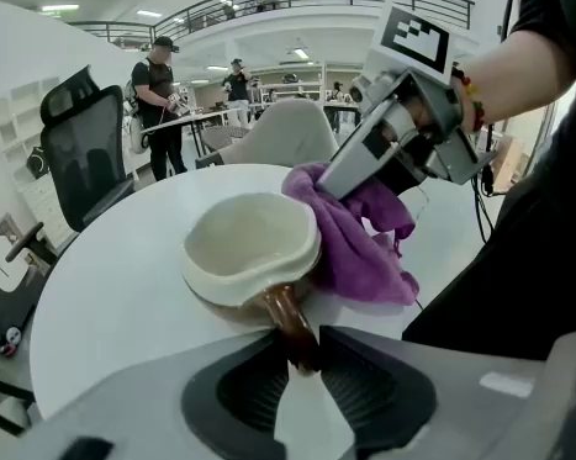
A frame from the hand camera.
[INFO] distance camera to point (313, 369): 88mm.
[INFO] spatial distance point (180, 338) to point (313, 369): 118mm.
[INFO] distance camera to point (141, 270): 189mm.
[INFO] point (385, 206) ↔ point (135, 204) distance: 416mm.
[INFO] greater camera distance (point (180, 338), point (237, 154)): Point (237, 154).
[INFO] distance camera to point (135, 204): 306mm.
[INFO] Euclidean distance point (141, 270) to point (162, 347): 106mm.
